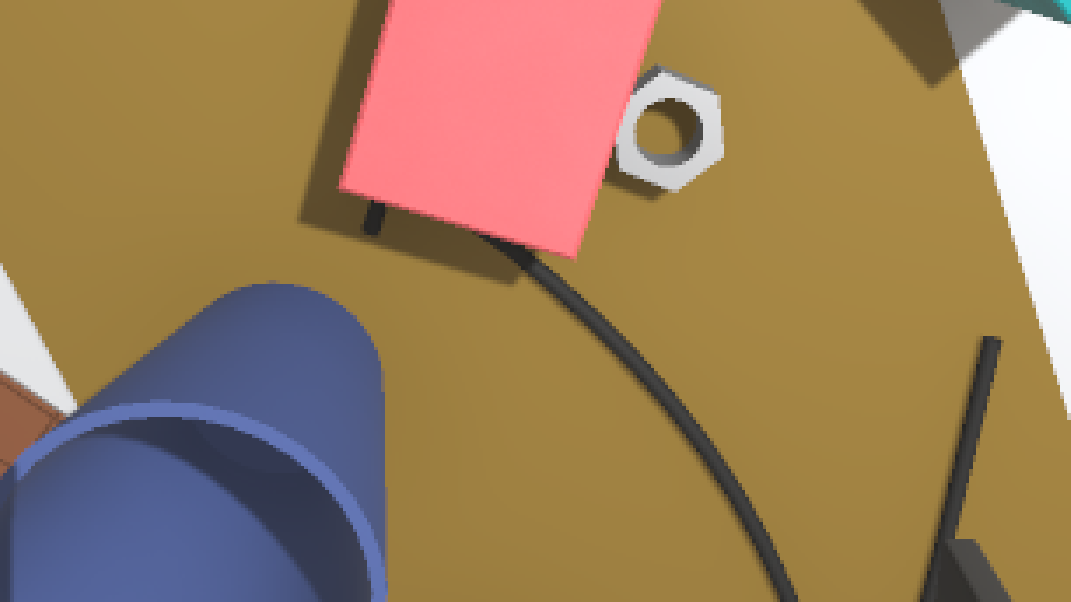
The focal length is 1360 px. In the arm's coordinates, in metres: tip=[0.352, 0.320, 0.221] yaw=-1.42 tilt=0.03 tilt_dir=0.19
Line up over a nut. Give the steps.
Nut: at (684, 159)
Spot straight below the gripper: (479, 148)
Error right in the image ≈ 0.049 m
Error up in the image ≈ -0.009 m
Image right, in the arm's axes = (cos(yaw), sin(yaw)) = (cos(-1.42), sin(-1.42)) = (0.150, -0.989)
Image up, in the arm's axes = (-sin(yaw), cos(yaw)) = (0.989, 0.150)
Move = error right × image right + error up × image up = 0.049 × (0.150, -0.989) + (-0.009) × (0.989, 0.150) = (-0.002, -0.050) m
New position = tip + move = (0.352, 0.320) + (-0.002, -0.050) = (0.350, 0.270) m
Length of the move = √((-0.002)² + (-0.050)²) = 0.050 m
Lined up before the move (within 0.02 m)? 0.050 ≥ 0.02, so no
